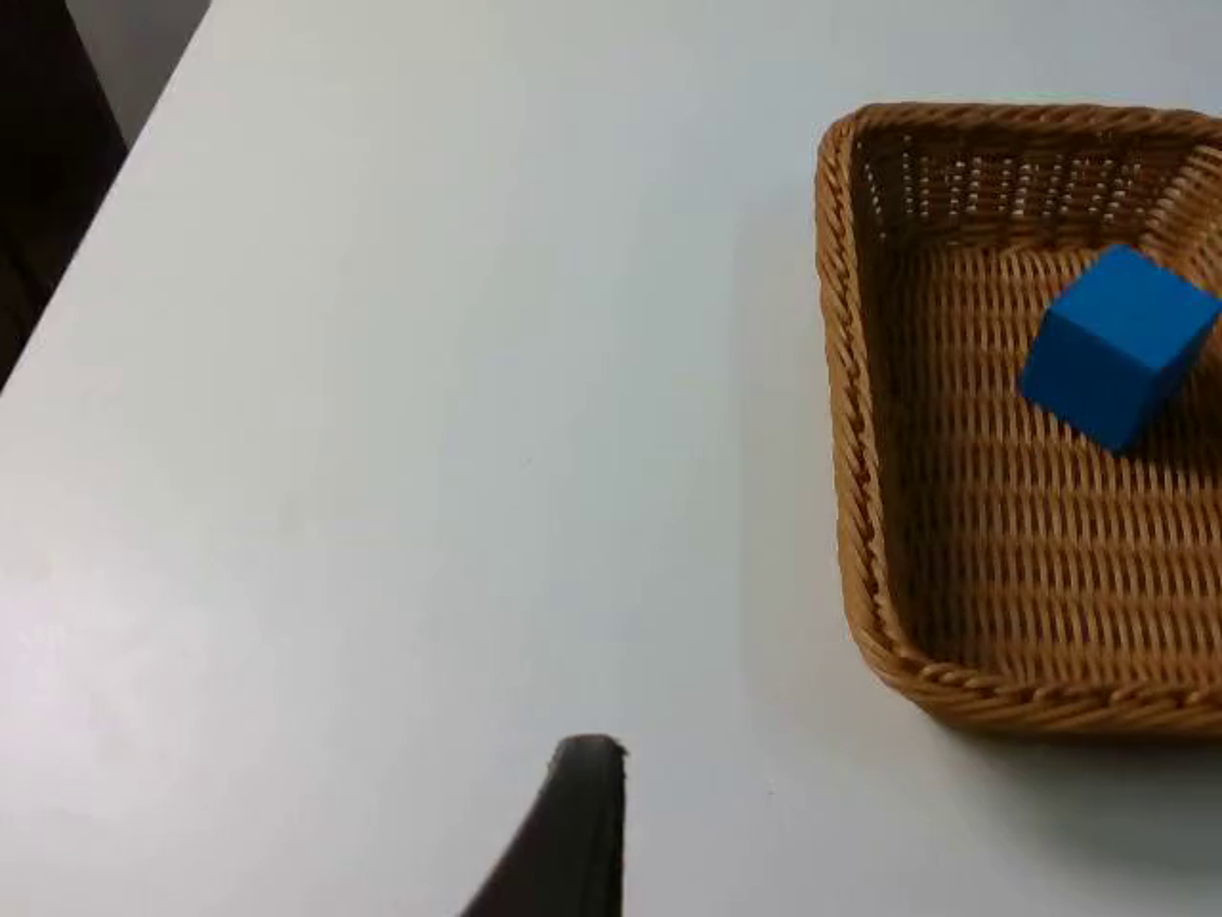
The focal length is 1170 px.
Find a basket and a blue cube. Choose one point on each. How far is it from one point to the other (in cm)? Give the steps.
Basket: pixel (841, 381), depth: about 45.4 cm
Blue cube: pixel (1117, 346), depth: about 45.7 cm
Offset across the image: about 10.8 cm
Depth offset = 45.7 - 45.4 = 0.3 cm
Total distance = sqrt(offset across the image^2 + depth offset^2) = sqrt(10.8^2 + 0.3^2) = 10.8 cm
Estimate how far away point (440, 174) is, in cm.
63.5
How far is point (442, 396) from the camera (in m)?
0.538
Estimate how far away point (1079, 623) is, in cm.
44.7
